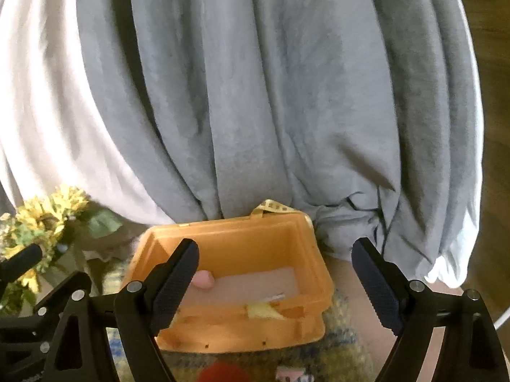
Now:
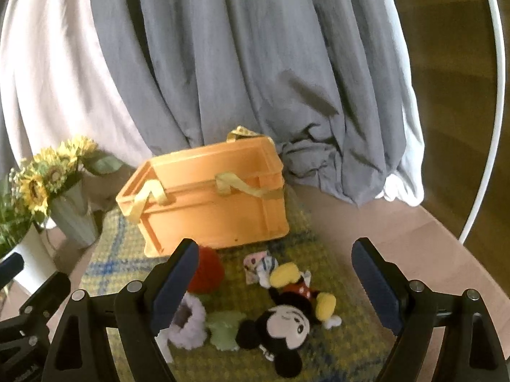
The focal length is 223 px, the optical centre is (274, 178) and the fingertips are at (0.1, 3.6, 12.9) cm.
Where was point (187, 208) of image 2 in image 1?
[210, 324]
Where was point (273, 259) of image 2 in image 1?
[310, 377]
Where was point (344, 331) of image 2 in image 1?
out of view
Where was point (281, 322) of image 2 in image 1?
out of view
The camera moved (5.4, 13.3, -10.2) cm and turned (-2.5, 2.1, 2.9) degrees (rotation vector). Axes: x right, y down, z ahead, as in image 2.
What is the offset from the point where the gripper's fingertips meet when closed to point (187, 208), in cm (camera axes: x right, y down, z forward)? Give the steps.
Same point in image 1: (210, 324)
Lens distortion: too large to triangulate
Depth ≈ 34.2 cm
Right of the camera ≈ -14.3 cm
Down from the camera ≈ 4.8 cm
From the fingertips = (right, down, depth) - fingertips = (-14.3, 4.8, 34.2) - (0.1, 3.6, 12.9) = (-14.4, 1.2, 21.3) cm
Between the fingers? no
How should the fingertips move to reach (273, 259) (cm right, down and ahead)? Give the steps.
Same point in image 1: (310, 377)
Lens distortion: too large to triangulate
Depth ≈ 32.1 cm
Right of the camera ≈ -0.2 cm
Down from the camera ≈ 12.2 cm
From the fingertips = (right, down, depth) - fingertips = (-0.2, 12.2, 32.1) - (0.1, 3.6, 12.9) = (-0.3, 8.6, 19.2) cm
Between the fingers? no
